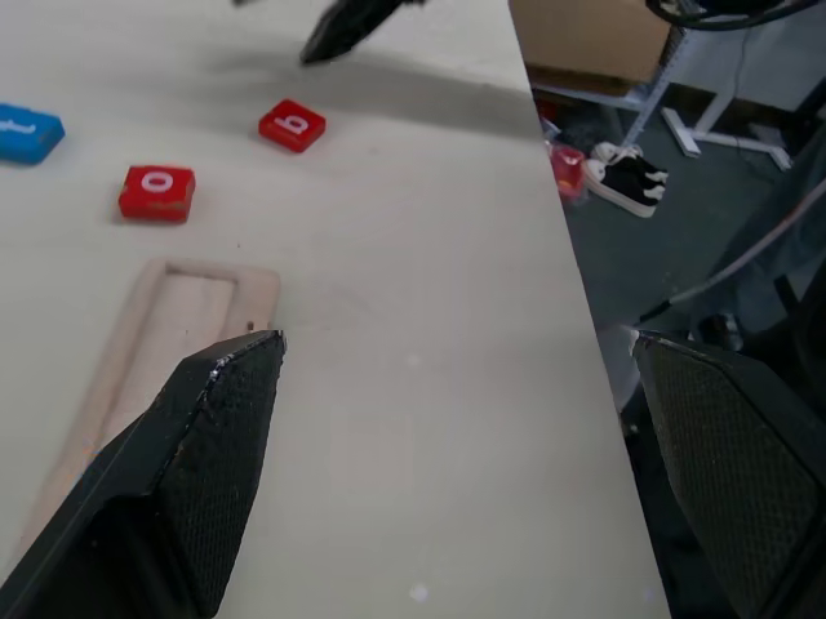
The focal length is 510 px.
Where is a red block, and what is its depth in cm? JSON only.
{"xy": [291, 125], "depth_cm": 29.5}
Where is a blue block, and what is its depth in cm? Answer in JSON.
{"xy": [30, 134], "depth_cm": 24.9}
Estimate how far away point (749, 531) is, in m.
0.07
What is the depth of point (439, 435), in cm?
20.5
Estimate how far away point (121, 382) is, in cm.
19.2
